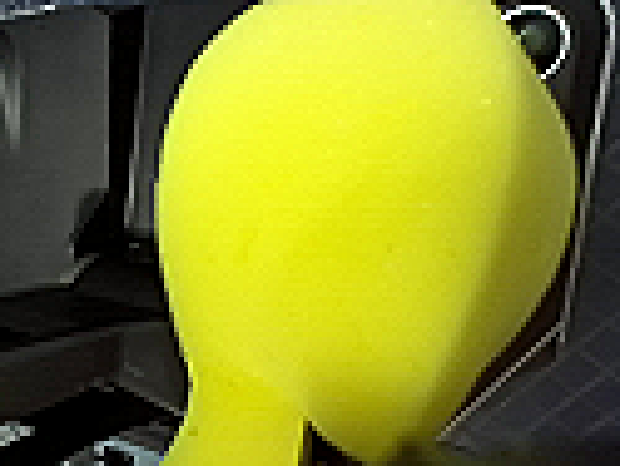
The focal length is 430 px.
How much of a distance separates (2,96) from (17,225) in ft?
0.481

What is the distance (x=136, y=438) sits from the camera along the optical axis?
466 mm

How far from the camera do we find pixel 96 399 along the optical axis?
0.343 m

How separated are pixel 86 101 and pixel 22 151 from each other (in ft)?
0.359

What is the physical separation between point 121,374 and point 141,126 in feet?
0.867

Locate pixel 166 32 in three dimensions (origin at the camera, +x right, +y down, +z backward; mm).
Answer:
(-152, -212, -446)

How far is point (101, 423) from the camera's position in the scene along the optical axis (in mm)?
335

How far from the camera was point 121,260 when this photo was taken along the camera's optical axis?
39.8 cm

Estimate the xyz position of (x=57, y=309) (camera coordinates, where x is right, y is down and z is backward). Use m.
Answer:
(-0.213, 0.065, -0.349)

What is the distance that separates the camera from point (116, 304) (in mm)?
355

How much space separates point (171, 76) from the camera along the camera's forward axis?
1.469ft

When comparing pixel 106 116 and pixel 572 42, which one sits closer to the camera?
pixel 572 42

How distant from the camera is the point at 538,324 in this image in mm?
348

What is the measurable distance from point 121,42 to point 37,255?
25.8cm

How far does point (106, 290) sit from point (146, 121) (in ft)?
0.634

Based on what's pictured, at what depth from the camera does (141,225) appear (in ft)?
1.527

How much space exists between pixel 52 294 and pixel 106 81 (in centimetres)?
21.7

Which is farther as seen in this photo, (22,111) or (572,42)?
(22,111)

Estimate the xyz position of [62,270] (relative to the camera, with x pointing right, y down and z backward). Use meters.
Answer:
(-0.280, 0.042, -0.467)

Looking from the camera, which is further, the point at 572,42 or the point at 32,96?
the point at 32,96

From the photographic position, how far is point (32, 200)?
0.471 metres
